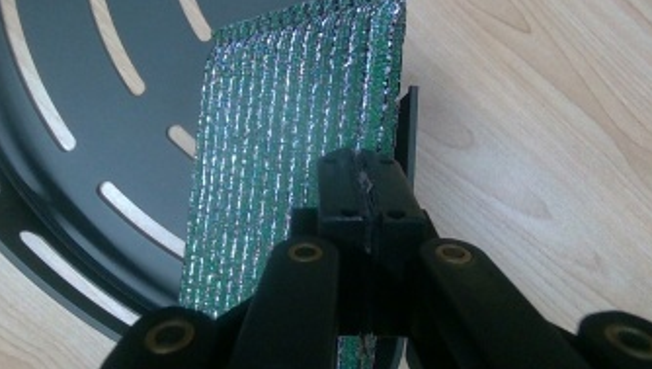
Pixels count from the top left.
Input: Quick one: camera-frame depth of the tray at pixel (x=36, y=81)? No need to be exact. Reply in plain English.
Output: In camera coordinates, the tray at pixel (x=36, y=81) has a depth of 19 cm.
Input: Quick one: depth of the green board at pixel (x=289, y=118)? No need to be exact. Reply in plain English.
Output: In camera coordinates, the green board at pixel (x=289, y=118) has a depth of 15 cm.
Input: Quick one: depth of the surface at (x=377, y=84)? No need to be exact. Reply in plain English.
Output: In camera coordinates, the surface at (x=377, y=84) has a depth of 12 cm.
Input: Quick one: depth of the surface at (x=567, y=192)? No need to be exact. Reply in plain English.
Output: In camera coordinates, the surface at (x=567, y=192) has a depth of 21 cm.
